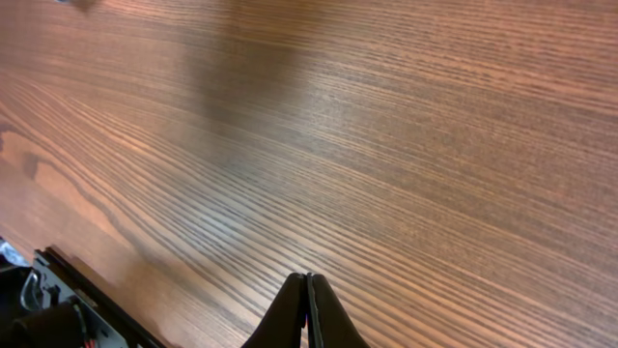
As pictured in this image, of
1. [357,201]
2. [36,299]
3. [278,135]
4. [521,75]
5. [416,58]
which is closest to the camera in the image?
[521,75]

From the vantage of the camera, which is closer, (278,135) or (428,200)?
(428,200)

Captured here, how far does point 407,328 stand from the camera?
9.07 inches

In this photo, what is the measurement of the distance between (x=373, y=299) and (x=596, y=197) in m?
0.155

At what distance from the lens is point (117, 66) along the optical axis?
0.373m

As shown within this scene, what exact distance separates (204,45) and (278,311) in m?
0.302

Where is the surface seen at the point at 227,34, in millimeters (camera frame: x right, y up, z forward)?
(-74, 131, 293)

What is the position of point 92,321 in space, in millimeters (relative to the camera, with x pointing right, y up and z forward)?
(-259, -180, 377)

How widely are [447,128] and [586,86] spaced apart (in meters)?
0.075

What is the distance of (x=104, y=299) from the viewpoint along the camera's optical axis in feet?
1.333

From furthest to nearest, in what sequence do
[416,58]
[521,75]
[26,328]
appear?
[26,328], [416,58], [521,75]

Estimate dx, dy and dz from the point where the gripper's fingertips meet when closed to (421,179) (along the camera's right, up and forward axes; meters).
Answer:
(0.082, 0.031, 0.126)

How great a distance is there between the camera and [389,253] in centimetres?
23.4

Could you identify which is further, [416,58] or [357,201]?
[357,201]

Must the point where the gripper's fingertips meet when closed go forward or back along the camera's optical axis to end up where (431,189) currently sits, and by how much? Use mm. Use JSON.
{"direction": "forward", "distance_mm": 123}

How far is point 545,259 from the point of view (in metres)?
0.190

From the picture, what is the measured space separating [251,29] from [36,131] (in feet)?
1.365

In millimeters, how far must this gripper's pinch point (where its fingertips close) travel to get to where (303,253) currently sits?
176

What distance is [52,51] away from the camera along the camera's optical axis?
17.28 inches

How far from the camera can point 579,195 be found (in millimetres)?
180

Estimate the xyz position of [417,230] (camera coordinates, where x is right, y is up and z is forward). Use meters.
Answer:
(0.080, -0.041, 0.224)

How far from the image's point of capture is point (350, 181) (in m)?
0.245

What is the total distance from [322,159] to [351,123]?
0.121ft

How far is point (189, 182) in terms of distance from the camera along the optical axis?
0.326 metres

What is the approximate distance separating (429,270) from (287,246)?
11.7 centimetres

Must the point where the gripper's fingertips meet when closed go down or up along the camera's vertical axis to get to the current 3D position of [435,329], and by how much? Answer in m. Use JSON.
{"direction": "down", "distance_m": 0.076}
